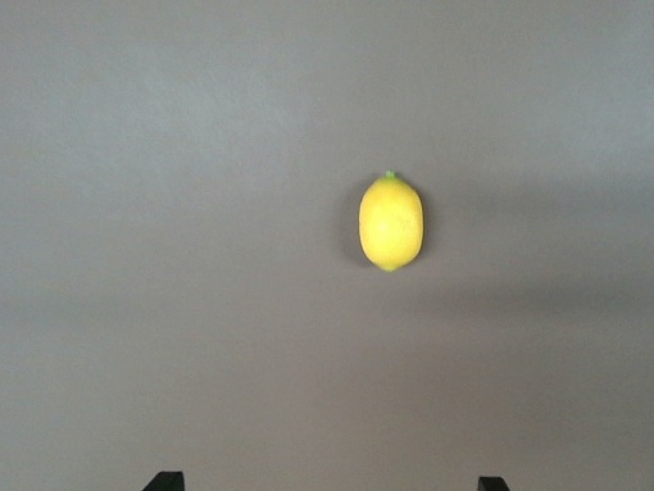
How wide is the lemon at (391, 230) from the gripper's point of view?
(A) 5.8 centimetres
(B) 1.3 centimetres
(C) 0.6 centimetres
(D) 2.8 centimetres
(A) 5.8 centimetres
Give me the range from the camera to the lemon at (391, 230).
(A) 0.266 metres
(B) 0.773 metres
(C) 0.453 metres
(C) 0.453 metres
